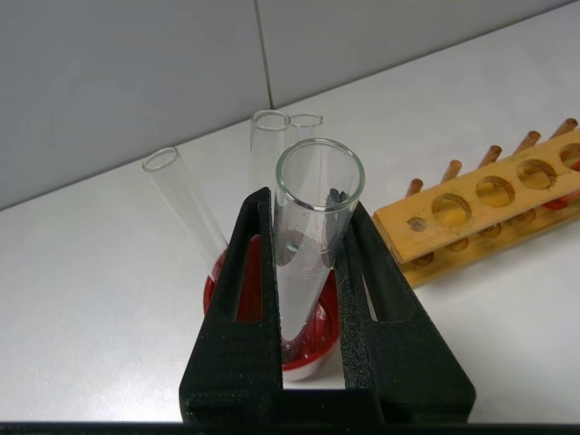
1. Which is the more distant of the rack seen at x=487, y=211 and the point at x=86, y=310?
The point at x=86, y=310 is deeper.
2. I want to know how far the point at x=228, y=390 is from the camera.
Estimated at 67 millimeters.
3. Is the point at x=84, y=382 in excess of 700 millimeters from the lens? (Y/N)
N
